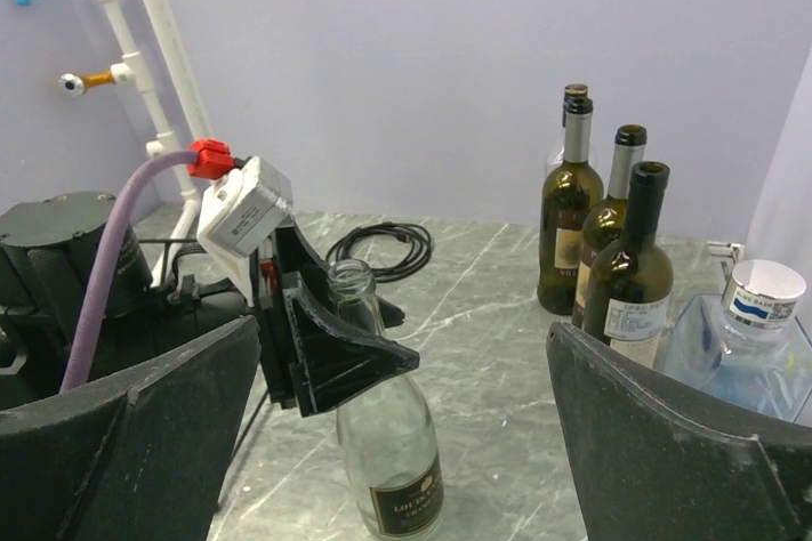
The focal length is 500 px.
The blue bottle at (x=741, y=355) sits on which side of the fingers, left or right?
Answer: right
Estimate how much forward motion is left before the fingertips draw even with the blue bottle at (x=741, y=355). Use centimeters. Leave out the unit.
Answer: 5.1
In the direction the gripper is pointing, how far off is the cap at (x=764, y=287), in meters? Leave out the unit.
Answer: 0.075
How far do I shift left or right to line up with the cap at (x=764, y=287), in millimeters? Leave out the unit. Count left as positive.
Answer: -185
